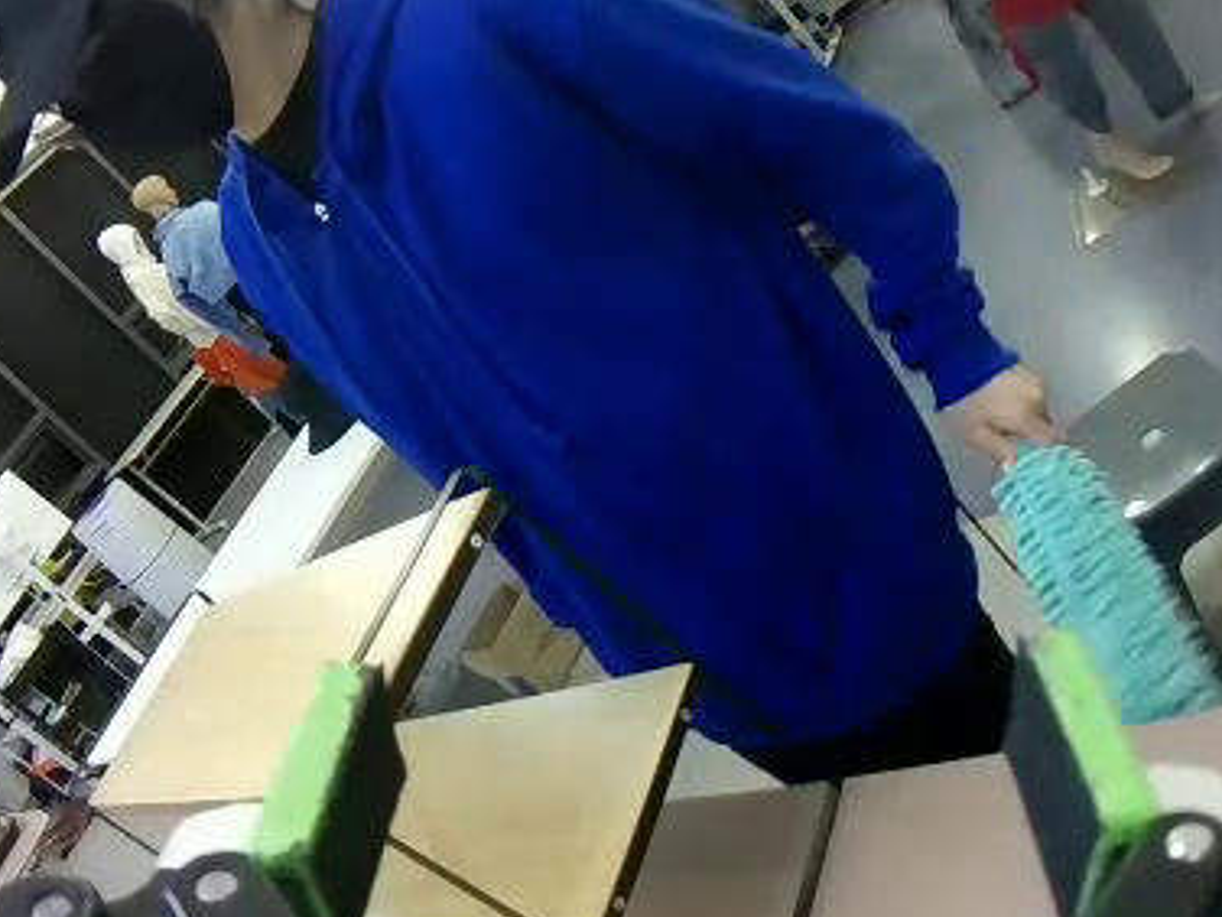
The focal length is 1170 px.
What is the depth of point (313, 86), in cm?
77.5
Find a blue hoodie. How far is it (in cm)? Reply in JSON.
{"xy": [547, 274], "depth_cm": 77.4}
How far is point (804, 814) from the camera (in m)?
0.772
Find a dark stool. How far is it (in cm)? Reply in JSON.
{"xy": [1184, 453], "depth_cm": 134.6}
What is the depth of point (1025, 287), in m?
2.604
